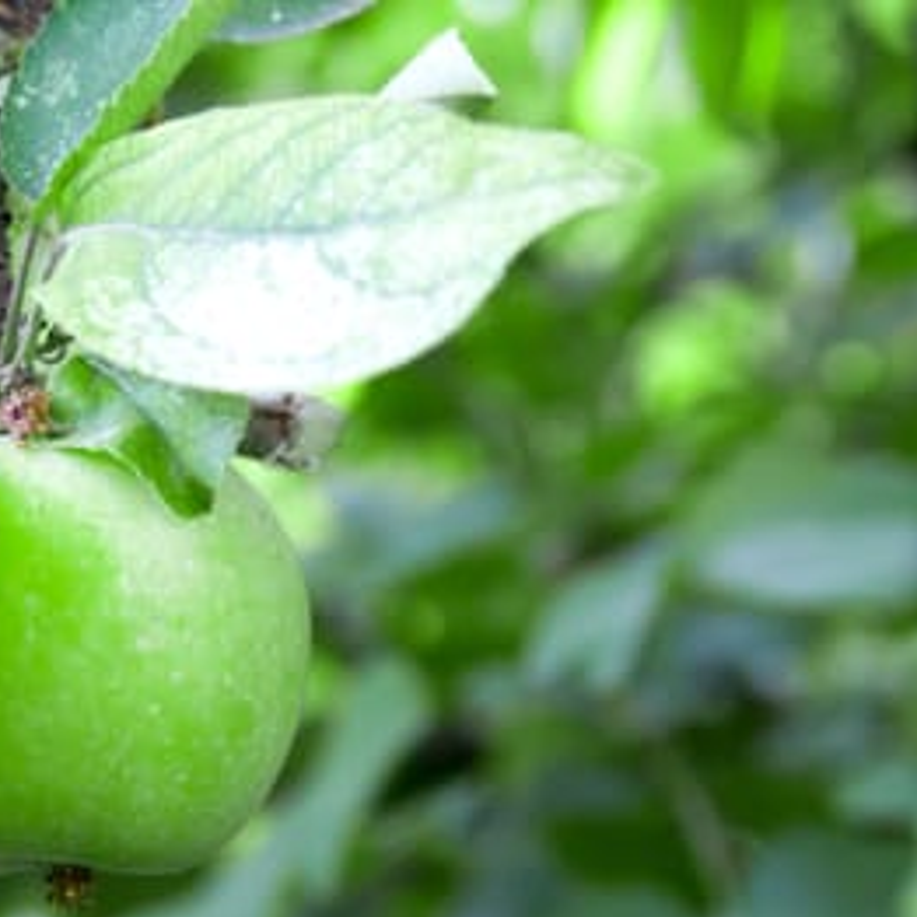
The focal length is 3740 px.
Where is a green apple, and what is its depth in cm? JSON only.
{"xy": [113, 673], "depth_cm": 50.8}
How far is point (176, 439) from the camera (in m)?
0.48
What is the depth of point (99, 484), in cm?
50.8
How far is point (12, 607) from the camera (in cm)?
51.0
